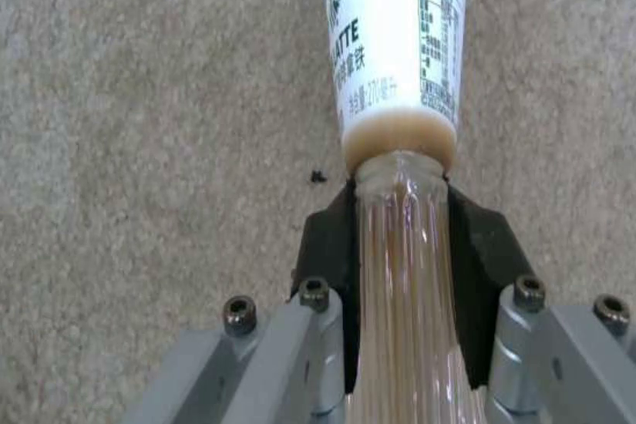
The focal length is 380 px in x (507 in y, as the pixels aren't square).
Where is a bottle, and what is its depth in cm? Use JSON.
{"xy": [395, 52], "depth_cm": 11.4}
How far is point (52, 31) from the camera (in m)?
0.161
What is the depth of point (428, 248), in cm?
11.1
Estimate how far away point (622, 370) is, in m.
0.062
